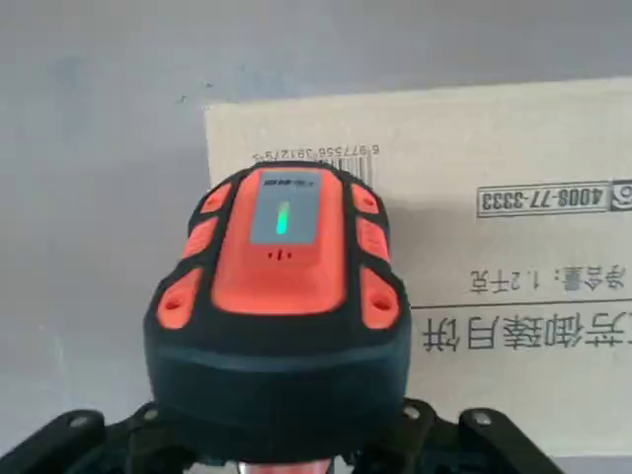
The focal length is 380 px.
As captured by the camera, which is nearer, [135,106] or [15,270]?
[135,106]

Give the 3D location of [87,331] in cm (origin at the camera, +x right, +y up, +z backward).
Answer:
(-28.6, -11.2, -46.9)

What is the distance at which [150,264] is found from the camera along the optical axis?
446mm

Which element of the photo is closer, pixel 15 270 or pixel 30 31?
pixel 30 31

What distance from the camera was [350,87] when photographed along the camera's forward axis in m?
0.393

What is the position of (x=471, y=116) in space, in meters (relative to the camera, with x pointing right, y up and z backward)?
(0.070, 0.057, -0.175)

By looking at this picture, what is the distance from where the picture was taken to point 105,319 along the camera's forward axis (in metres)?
0.464

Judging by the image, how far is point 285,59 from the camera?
1.283 ft

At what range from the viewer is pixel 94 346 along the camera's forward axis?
0.473m

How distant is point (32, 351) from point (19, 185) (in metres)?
0.209

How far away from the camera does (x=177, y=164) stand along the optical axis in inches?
16.51

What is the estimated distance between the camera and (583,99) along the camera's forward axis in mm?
174

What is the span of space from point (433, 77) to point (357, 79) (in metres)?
0.076

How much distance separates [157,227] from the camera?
43.6 centimetres

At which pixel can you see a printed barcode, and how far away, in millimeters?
(317, 154), 181 millimeters

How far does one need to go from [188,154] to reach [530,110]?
13.52 inches

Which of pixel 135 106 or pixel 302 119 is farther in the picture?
pixel 135 106

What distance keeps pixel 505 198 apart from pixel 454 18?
0.925 ft

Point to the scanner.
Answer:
(280,285)
